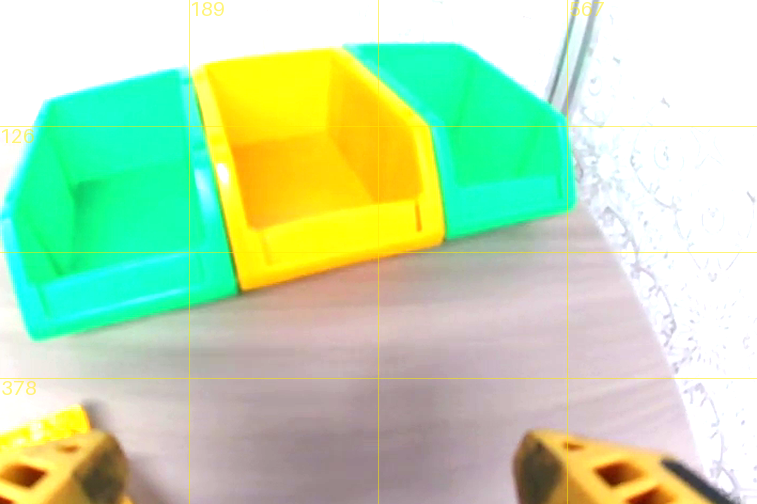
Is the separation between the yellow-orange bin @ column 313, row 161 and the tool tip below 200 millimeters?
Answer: no
